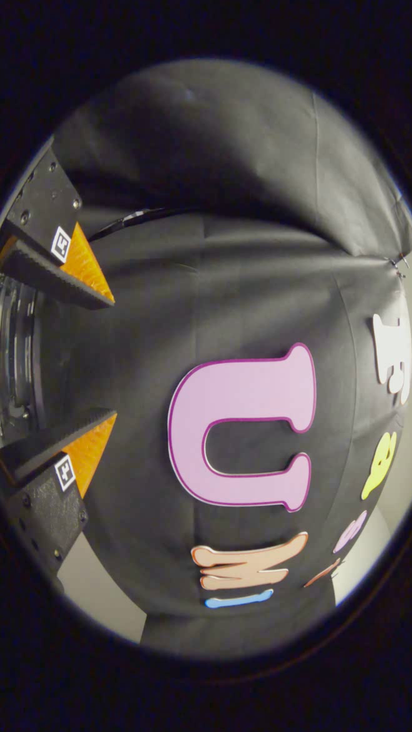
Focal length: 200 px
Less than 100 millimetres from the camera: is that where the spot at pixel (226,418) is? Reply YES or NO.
NO

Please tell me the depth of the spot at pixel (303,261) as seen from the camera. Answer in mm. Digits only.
332

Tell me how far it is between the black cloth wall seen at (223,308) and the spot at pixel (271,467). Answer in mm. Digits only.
305

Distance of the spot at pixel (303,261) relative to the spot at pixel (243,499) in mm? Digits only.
481

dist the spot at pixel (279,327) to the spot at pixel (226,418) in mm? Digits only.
194

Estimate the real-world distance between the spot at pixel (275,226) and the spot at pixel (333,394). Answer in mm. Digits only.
335

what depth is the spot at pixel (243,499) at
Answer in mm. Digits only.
319

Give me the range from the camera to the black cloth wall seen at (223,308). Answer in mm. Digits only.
354

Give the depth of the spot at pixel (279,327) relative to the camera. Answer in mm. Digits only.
345

